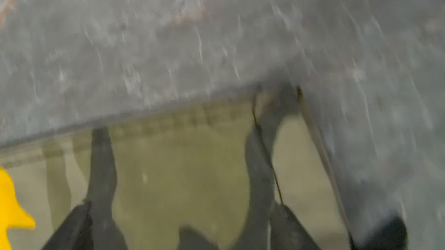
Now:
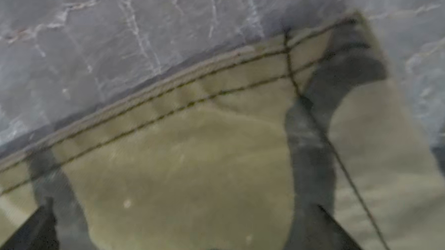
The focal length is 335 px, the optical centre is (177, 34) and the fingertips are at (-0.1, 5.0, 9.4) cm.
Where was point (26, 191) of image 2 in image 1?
[86, 154]
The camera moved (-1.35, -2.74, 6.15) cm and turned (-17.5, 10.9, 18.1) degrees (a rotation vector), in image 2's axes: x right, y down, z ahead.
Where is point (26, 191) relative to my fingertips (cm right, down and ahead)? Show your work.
In image 1: (86, 154)
Lens distortion: small
Corrected for the turn = (86, 154) rotated by (17.5, -10.9, -18.1) degrees = (50, 84)
Disparity in y = 84 - 191 = -107 px
Pixels from centre = 84 - 34 = 50 px
Depth = (focal length × move down - pixels from centre × move ahead) / disparity = (335 × (-2.74) - 50 × 6.15) / (-107) = (-917.9 - 307.5) / (-107) = -1225.4 / (-107) = 11.5 cm
Right of the camera ≈ -5.2 cm
Down from the camera ≈ 5.1 cm
From the fingertips = (right, down, depth) - fingertips = (-5.2, 5.1, 11.5) - (-0.1, 5.0, 9.4) = (-5.1, 0.1, 2.1) cm
Between the fingers? no
